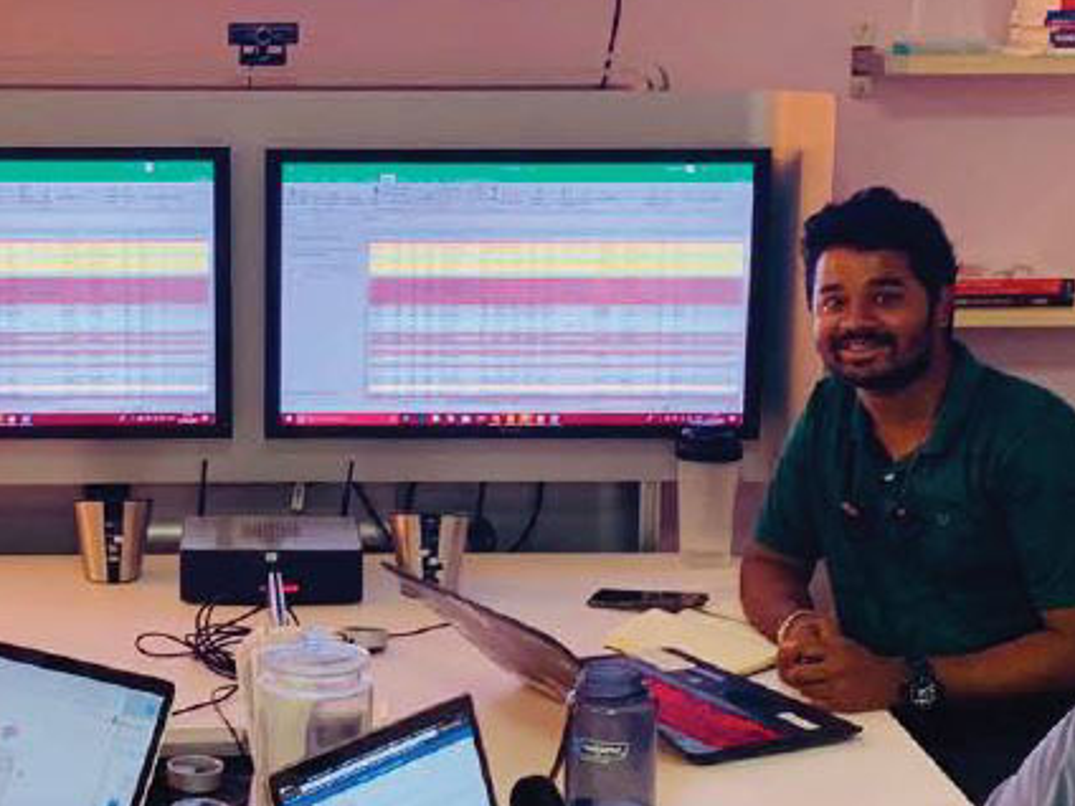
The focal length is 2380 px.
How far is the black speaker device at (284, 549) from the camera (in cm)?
326.0
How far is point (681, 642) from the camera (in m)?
3.01
